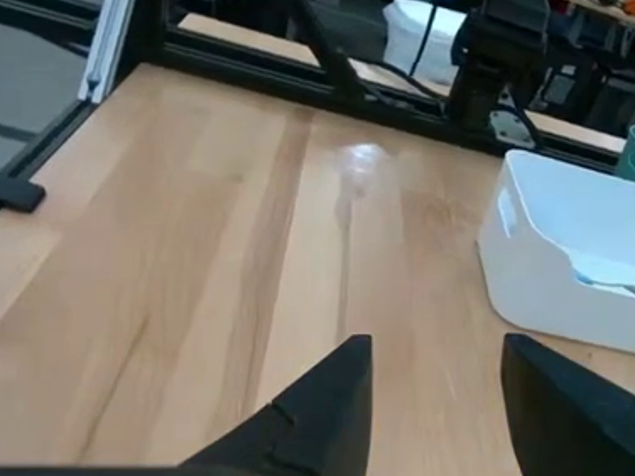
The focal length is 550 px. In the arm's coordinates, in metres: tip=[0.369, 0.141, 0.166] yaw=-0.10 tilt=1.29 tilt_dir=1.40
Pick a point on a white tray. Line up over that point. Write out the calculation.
White tray: pixel (580, 227)
Where the gripper would land: below the picture
Error right in the picture ≈ 0.204 m
Error up in the picture ≈ 0.331 m
Picture right, in the arm's axes = (cos(yaw), sin(yaw)) = (cos(-0.10), sin(-0.10)) = (0.995, -0.100)
Picture up, in the arm's axes = (-sin(yaw), cos(yaw)) = (0.100, 0.995)
Move = error right × picture right + error up × picture up = 0.204 × (0.995, -0.100) + 0.331 × (0.100, 0.995) = (0.236, 0.309) m
New position = tip + move = (0.369, 0.141) + (0.236, 0.309) = (0.605, 0.450) m
Length of the move = √(0.236² + 0.309²) = 0.389 m
Lined up before the move (within 0.02 m)? 0.389 ≥ 0.02, so no
